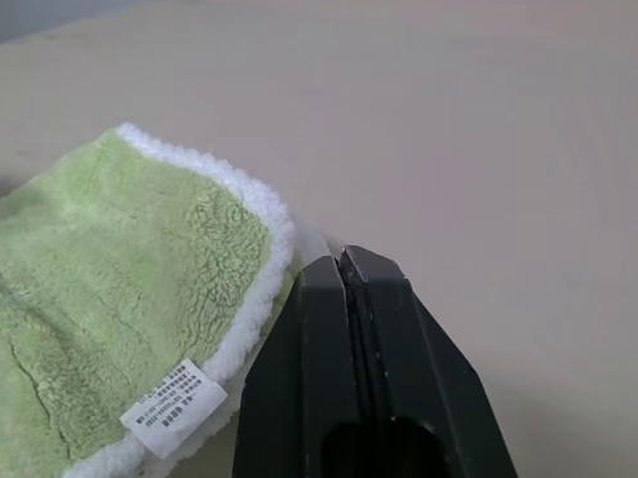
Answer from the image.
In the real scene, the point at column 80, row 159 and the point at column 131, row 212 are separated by 6 centimetres, point to point.
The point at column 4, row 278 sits 18 centimetres from the camera.
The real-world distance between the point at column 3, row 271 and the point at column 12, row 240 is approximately 3 centimetres.
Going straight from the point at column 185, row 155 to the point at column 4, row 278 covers 8 centimetres.
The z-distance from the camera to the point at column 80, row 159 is 23 centimetres.
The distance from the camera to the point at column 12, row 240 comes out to 20 centimetres.
